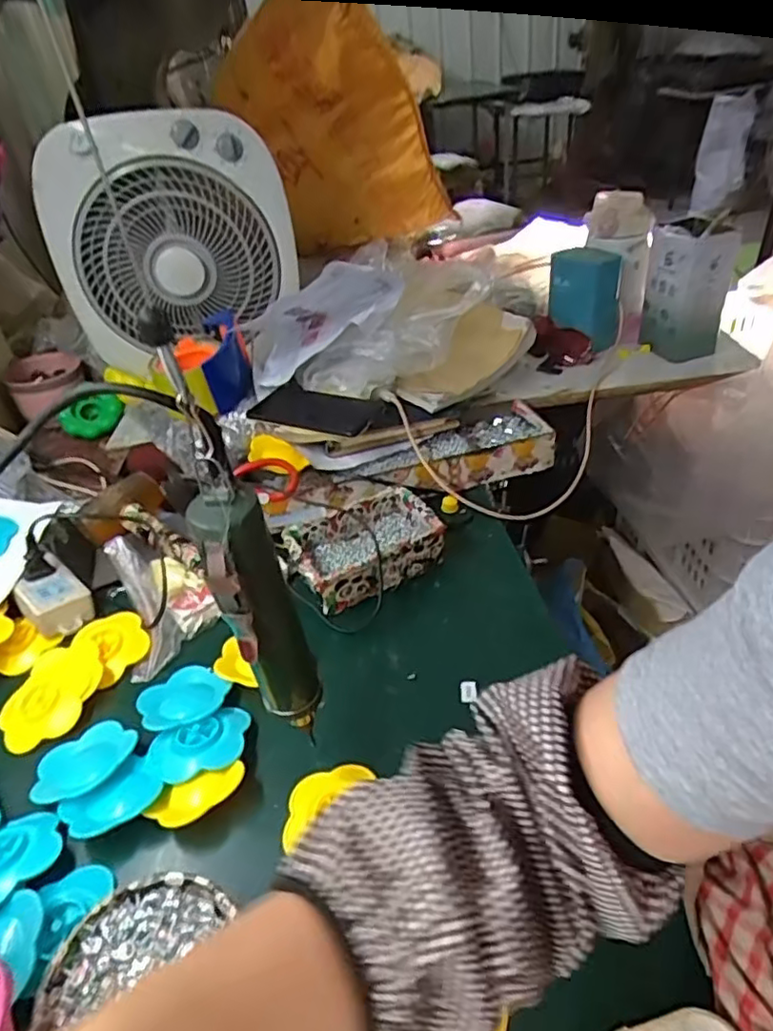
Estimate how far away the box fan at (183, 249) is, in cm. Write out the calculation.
Edge pixels: (43, 242), (295, 242)
Physical size ≈ 35.7 cm
Size in pixels = 295 - 43 = 252 px
Focal length ≈ 630 px
Distance from the camera = focal length · physical size / size in pixels = 630 · 35.7 / 252 = 89.2 cm
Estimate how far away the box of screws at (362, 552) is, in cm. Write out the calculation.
Edge pixels: (292, 572), (431, 507)
Physical size ≈ 16.2 cm
Size in pixels = √((431 - 292)² + (572 - 507)²) = 153 px
Distance from the camera = focal length · physical size / size in pixels = 630 · 16.2 / 153 = 66.7 cm
